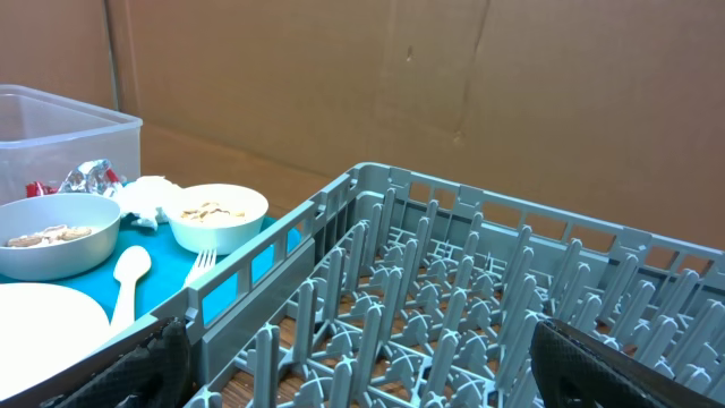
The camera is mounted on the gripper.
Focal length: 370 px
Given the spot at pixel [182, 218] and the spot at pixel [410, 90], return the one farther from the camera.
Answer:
the spot at pixel [410, 90]
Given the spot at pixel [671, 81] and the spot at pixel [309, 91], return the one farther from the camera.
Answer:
the spot at pixel [309, 91]
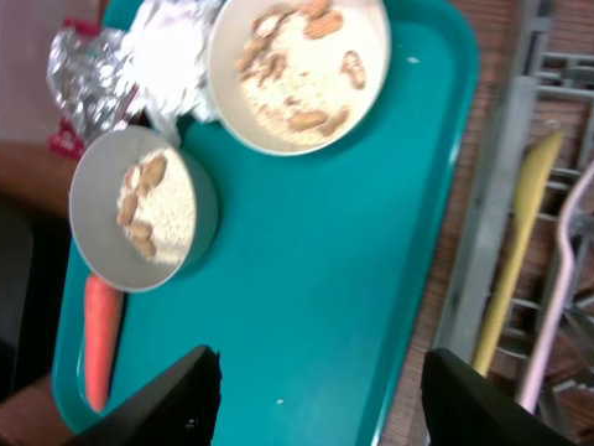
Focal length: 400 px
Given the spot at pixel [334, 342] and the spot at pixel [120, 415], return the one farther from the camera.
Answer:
the spot at pixel [334, 342]
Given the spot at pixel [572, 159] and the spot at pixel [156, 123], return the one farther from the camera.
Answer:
the spot at pixel [156, 123]
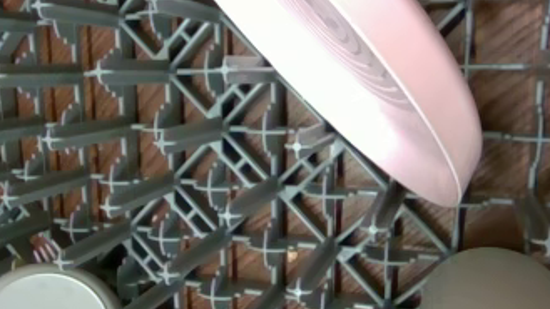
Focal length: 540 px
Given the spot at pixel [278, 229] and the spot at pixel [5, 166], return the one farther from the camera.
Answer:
the spot at pixel [5, 166]
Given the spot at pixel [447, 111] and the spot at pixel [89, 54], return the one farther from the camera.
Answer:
the spot at pixel [89, 54]
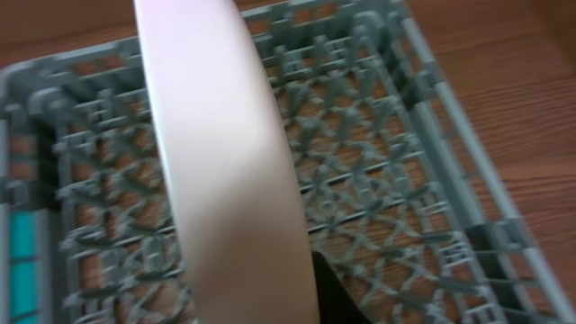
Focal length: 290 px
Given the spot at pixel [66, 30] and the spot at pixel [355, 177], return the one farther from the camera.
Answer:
the spot at pixel [66, 30]
